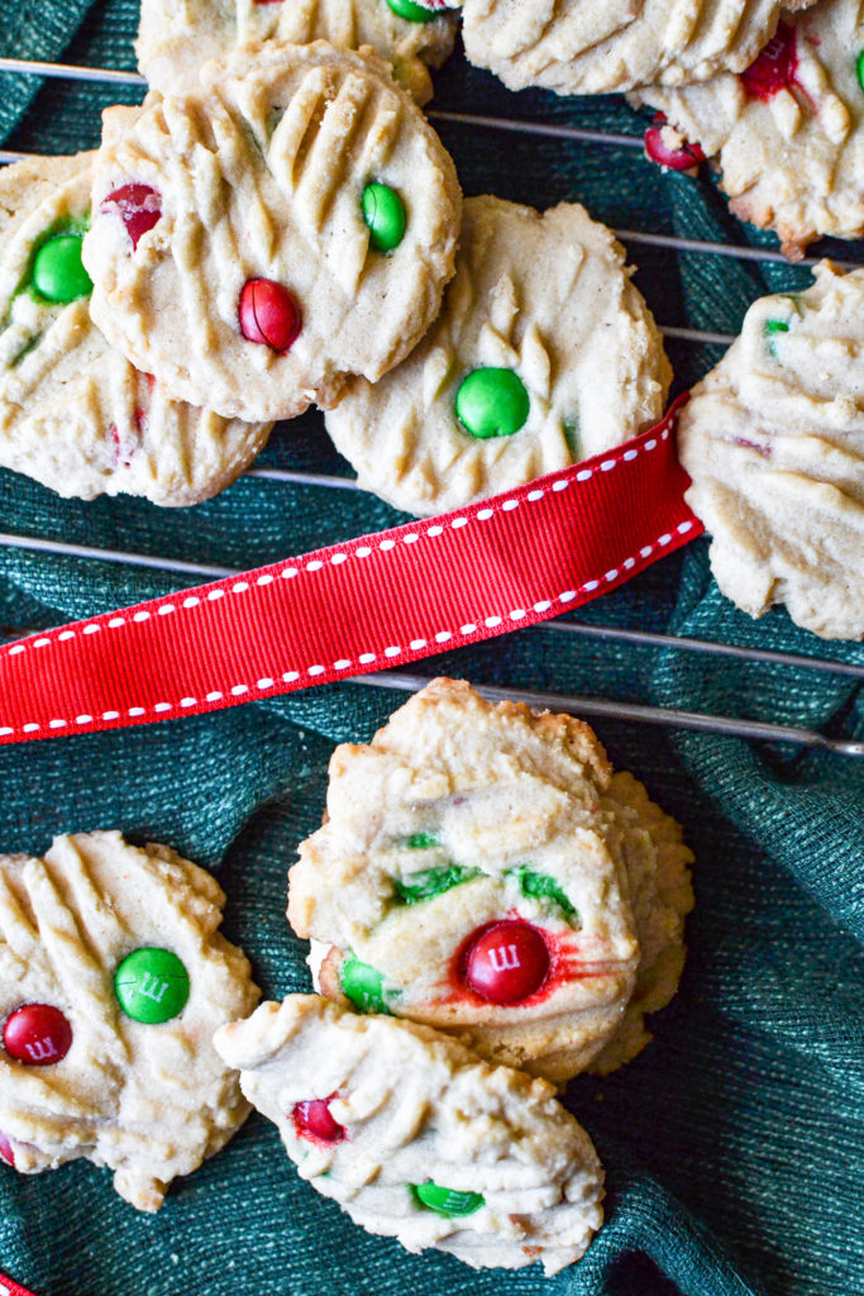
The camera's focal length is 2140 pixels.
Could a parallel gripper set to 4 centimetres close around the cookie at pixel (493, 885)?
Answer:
no
